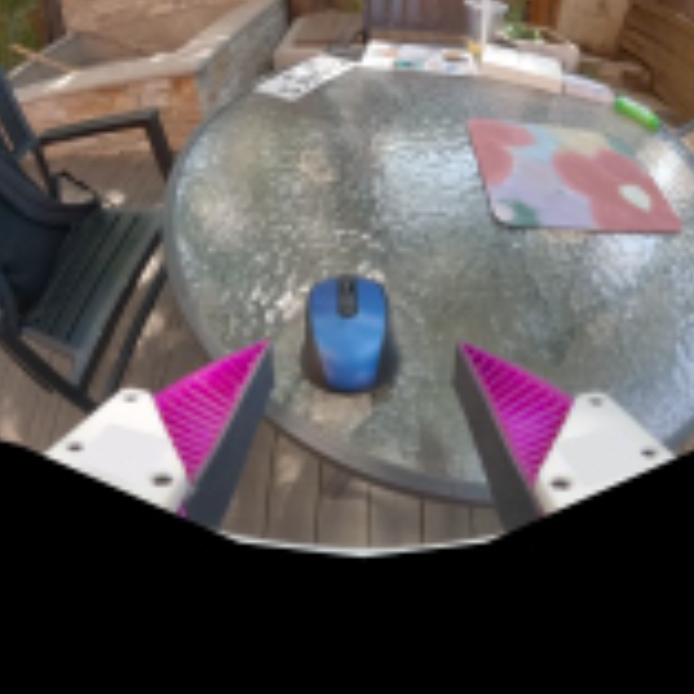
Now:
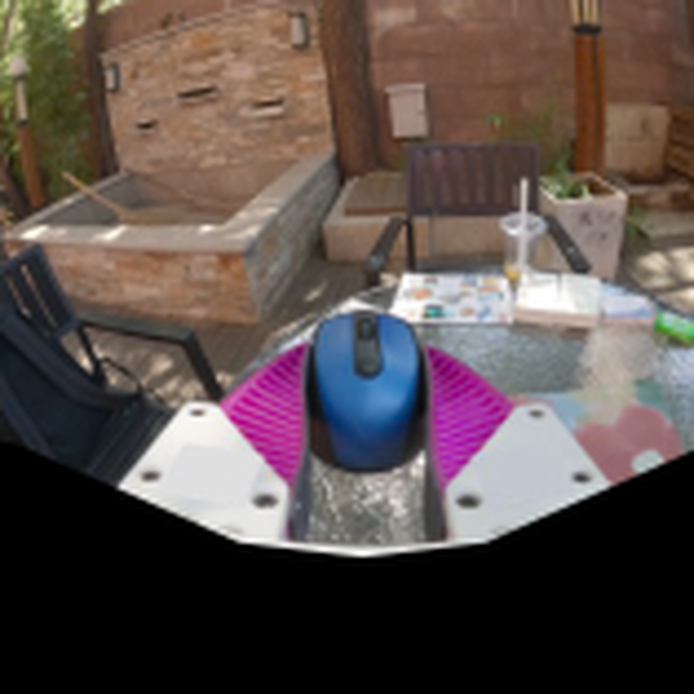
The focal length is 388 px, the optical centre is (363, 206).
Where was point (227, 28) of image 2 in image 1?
out of view
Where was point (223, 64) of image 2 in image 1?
out of view
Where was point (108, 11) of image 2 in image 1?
out of view
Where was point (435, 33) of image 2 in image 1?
out of view
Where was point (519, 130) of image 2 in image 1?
out of view
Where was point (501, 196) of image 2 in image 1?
[458, 16]
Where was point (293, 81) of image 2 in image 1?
out of view
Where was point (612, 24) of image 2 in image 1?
out of view
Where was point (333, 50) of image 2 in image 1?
out of view
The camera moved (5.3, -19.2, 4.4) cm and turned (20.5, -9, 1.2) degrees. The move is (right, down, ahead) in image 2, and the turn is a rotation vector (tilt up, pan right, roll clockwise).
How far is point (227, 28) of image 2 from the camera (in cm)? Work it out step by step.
Match in image 1: out of view, so can't triangulate
Depth ≈ 310.5 cm
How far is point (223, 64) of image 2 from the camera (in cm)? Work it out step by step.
Match in image 1: out of view, so can't triangulate
Depth ≈ 323.2 cm
